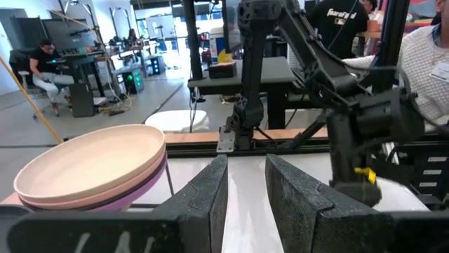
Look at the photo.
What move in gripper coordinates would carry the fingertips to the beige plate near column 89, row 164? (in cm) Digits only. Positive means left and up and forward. 22.2, -11.5, 21.0
